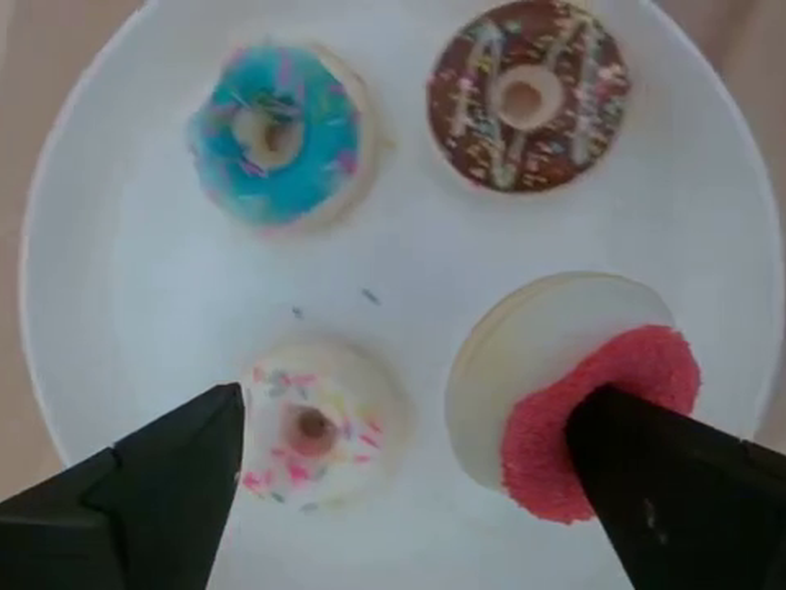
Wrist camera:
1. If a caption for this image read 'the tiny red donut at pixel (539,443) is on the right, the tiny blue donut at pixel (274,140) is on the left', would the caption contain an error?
No
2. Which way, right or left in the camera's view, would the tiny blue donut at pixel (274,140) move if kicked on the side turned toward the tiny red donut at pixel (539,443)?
Left
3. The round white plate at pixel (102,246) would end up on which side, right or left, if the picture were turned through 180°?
Right
